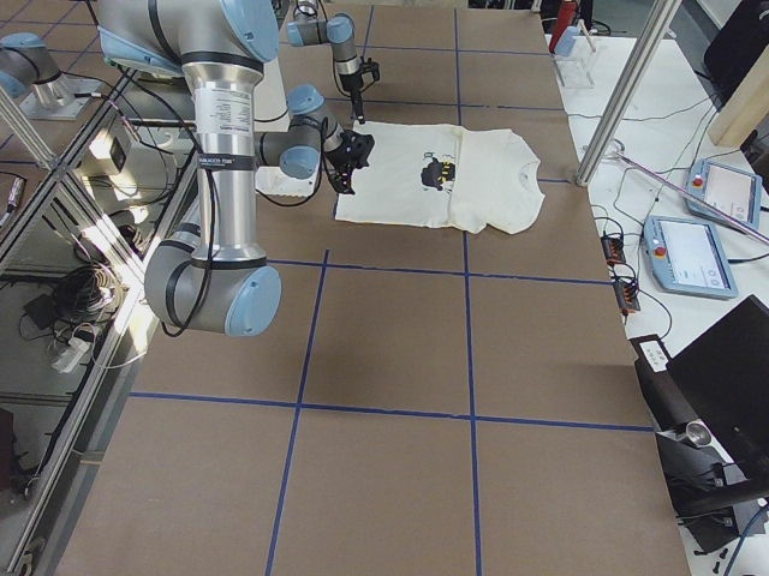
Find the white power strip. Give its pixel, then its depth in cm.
(76, 348), 184.3 cm
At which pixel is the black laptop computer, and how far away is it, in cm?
(725, 373), 86.3 cm
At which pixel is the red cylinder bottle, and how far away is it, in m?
(565, 19), 1.975 m
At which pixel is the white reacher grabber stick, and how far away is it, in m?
(727, 216), 1.439 m
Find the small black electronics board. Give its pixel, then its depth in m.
(613, 245), 1.377 m
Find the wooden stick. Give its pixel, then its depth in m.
(583, 24), 1.935 m
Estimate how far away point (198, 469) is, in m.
0.942
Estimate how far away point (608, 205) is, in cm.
154.1
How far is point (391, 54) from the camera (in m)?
1.905
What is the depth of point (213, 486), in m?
0.924
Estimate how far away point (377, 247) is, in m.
1.288
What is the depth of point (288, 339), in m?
1.117
